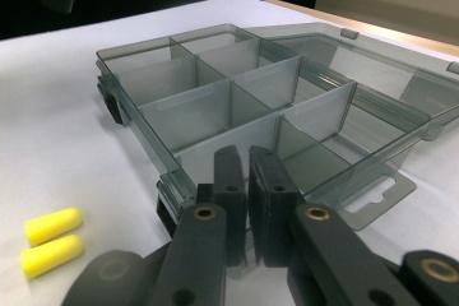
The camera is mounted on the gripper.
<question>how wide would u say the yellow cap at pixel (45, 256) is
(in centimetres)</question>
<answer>1.1</answer>
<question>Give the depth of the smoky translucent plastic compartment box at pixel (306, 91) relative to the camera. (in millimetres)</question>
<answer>213</answer>
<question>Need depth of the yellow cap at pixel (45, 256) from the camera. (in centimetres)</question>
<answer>12.2</answer>
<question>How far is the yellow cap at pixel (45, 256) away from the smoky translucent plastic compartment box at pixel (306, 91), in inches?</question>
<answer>7.7</answer>
